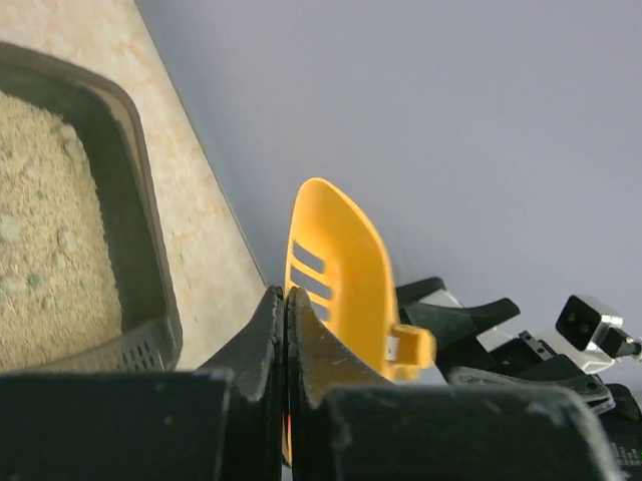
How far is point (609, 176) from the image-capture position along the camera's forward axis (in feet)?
2.14

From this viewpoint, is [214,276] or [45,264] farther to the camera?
[214,276]

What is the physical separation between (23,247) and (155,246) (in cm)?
13.0

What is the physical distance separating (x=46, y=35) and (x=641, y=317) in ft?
3.09

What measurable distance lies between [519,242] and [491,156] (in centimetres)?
14.7

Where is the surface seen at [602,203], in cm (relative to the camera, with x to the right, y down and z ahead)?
(41.4, -5.4, 66.8)

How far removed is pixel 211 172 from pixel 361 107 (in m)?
0.28

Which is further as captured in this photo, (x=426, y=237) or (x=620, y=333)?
(x=426, y=237)

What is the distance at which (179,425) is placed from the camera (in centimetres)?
3.0

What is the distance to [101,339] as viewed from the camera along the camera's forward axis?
454 mm

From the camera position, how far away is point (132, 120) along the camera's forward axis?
1.481 ft

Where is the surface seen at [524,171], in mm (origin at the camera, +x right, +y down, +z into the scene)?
(308, -105, 682)

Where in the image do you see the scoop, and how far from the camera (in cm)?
(346, 281), 21.3 cm

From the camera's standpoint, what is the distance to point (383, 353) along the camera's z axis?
0.21m

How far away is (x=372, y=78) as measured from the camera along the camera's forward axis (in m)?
0.70

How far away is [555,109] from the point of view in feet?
2.11

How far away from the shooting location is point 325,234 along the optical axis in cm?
19.5

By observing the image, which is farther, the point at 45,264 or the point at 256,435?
the point at 45,264
